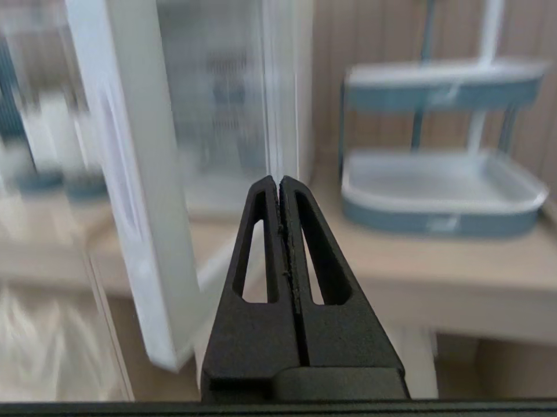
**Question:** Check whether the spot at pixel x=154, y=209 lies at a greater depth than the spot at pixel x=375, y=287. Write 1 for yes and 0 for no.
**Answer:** 0

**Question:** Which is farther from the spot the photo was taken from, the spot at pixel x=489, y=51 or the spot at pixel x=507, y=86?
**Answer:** the spot at pixel x=489, y=51

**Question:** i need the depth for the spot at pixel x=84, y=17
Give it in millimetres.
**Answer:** 255 millimeters

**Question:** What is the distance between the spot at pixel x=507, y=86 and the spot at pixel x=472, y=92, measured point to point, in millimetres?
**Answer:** 65 millimeters

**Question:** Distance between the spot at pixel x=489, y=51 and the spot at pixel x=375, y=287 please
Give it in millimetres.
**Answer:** 625 millimeters

